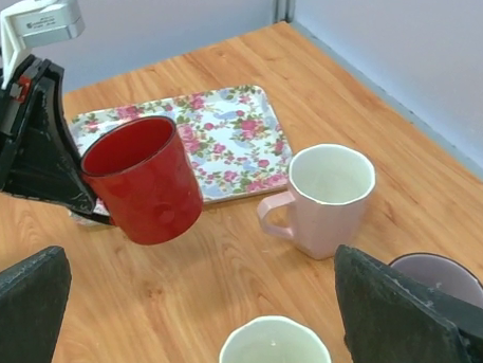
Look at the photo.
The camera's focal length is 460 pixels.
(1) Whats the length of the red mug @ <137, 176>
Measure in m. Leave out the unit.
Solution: 0.115
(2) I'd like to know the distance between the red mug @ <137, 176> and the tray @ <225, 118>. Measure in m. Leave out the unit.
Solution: 0.346
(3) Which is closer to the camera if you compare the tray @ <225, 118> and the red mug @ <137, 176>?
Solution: red mug
